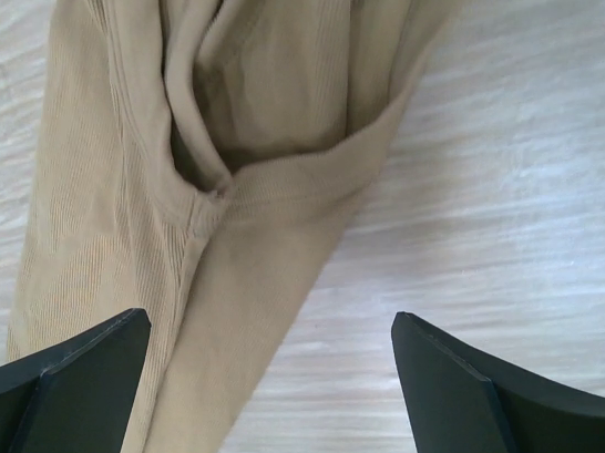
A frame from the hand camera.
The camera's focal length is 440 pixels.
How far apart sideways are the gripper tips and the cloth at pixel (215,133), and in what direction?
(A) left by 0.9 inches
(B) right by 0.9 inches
(A)
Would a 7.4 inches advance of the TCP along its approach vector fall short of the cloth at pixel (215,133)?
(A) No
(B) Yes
(A)
